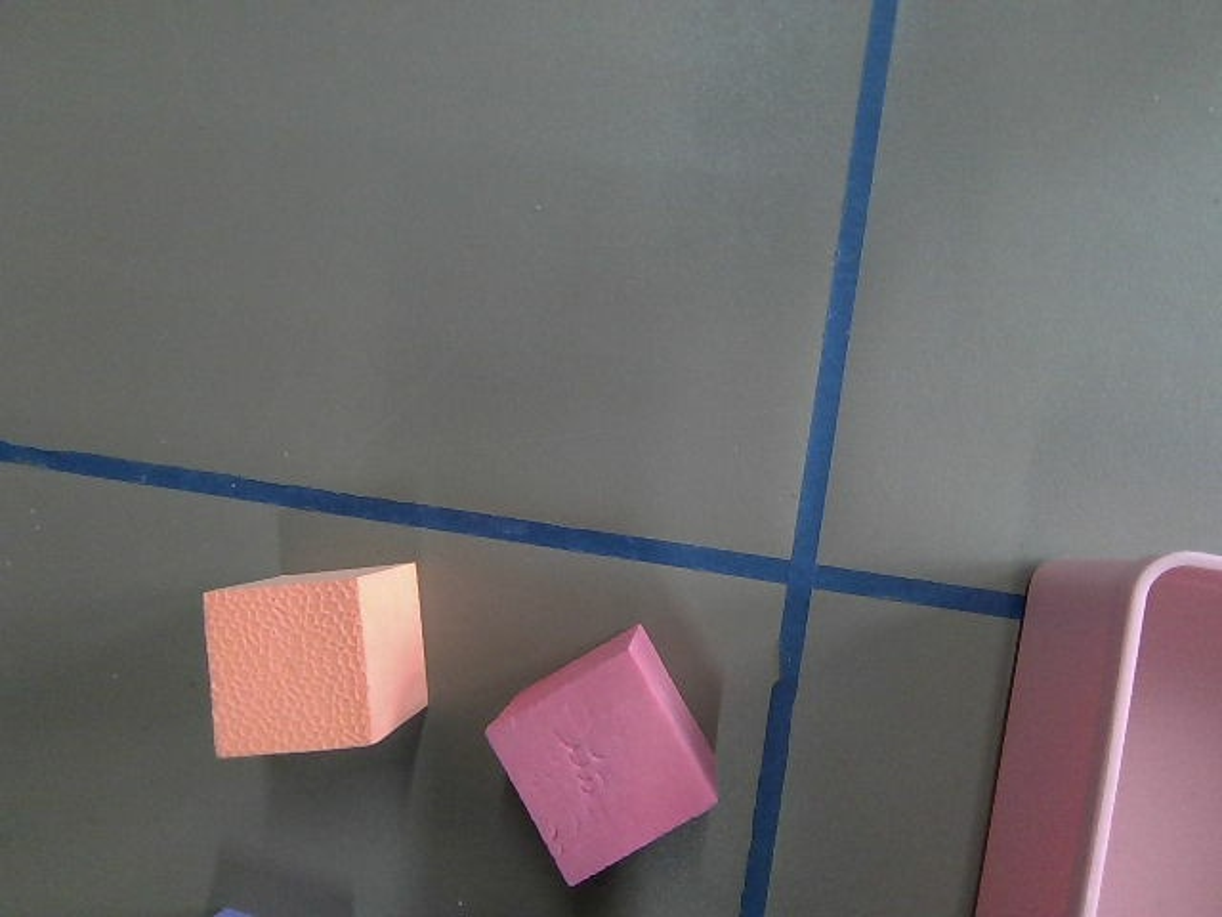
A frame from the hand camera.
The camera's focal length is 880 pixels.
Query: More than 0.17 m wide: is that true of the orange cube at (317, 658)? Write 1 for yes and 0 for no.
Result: 0
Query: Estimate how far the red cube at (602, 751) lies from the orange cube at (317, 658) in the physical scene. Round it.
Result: 0.11 m
